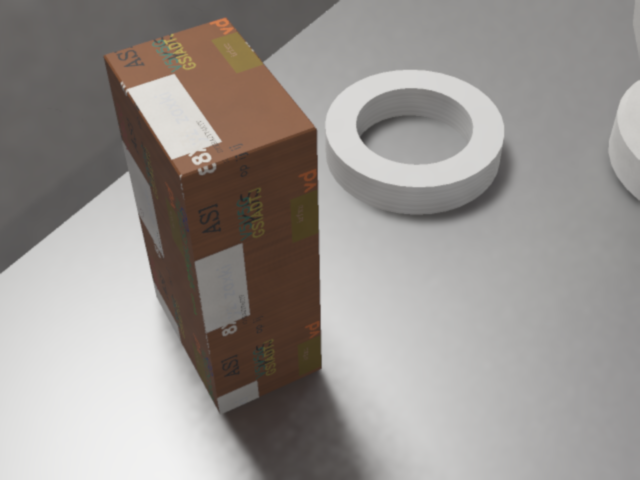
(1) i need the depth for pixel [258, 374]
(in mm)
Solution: That's 494 mm.
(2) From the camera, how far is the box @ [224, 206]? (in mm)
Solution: About 398 mm from the camera.
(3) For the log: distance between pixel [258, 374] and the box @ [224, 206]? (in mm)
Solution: Around 127 mm.
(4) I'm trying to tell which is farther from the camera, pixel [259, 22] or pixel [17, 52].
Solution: Probably pixel [259, 22].
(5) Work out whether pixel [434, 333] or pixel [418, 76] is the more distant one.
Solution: Pixel [418, 76] is more distant.
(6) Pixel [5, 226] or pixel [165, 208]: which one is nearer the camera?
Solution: That's pixel [165, 208].
